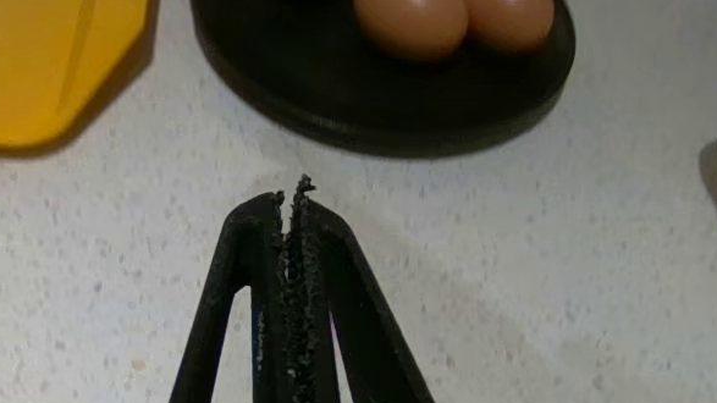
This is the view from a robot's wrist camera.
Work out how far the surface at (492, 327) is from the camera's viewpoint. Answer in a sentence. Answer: The surface at (492, 327) sits 0.338 m from the camera.
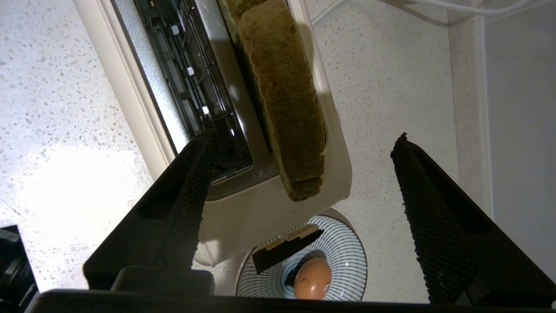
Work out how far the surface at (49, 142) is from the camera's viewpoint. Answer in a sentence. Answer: The surface at (49, 142) sits 0.263 m from the camera.
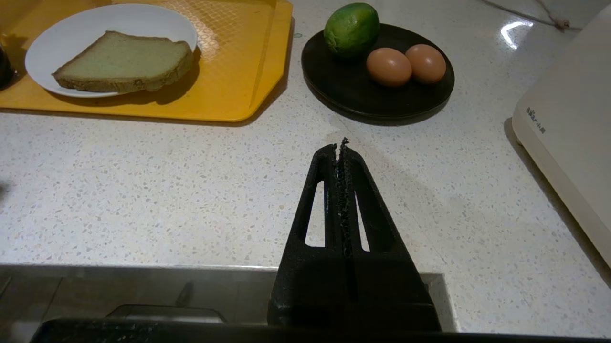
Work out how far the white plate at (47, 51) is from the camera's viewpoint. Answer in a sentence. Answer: The white plate at (47, 51) sits 0.386 m from the camera.
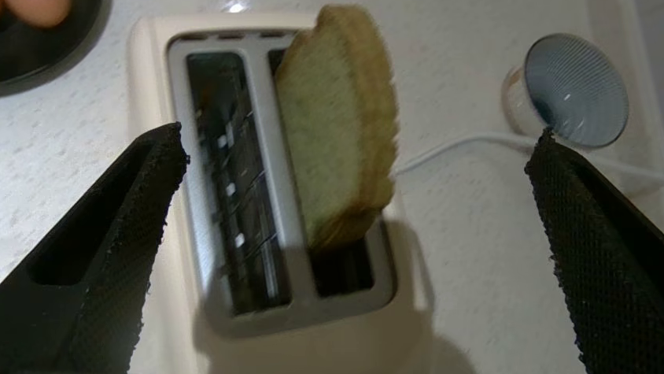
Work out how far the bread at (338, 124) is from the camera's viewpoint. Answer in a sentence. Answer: The bread at (338, 124) sits 0.213 m from the camera.
